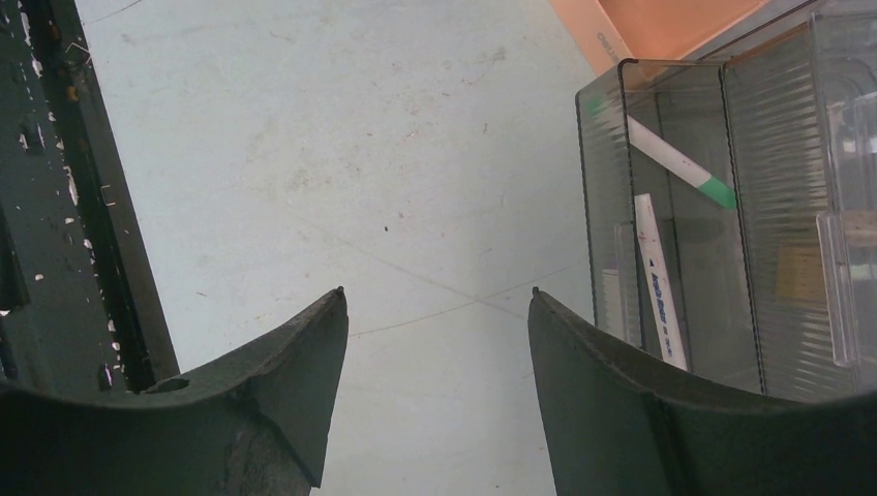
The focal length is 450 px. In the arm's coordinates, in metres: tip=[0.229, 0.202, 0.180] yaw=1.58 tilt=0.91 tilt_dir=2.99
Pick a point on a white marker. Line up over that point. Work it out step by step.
White marker: pixel (659, 274)
Spot straight below the gripper: (392, 273)
Gap right in the image ≈ 0.162 m
Gap up in the image ≈ 0.001 m
Image right, in the arm's axes = (cos(yaw), sin(yaw)) = (cos(1.58), sin(1.58)) = (-0.009, 1.000)
Image up, in the arm's axes = (-sin(yaw), cos(yaw)) = (-1.000, -0.009)
Move = gap right * image right + gap up * image up = 0.162 * (-0.009, 1.000) + 0.001 * (-1.000, -0.009) = (-0.002, 0.162) m
Goal = tip + move = (0.229, 0.202) + (-0.002, 0.162) = (0.227, 0.364) m
Length of the move = sqrt((-0.002)^2 + 0.162^2) = 0.162 m
Already lined up (within 0.02 m)? 0.162 >= 0.02, so no
